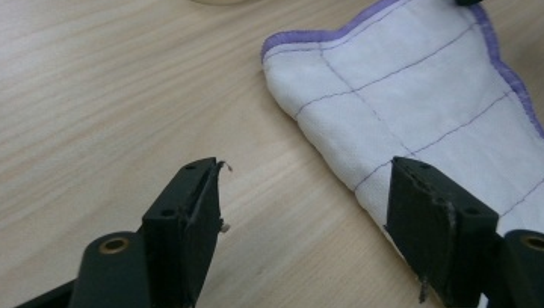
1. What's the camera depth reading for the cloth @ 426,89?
18.2 cm
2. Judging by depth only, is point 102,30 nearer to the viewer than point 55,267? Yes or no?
no
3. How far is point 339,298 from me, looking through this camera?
13.0 cm
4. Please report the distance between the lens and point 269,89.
17.5 cm
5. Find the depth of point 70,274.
12.2 cm
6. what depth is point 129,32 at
18.9 cm
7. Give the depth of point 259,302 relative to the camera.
12.6 cm
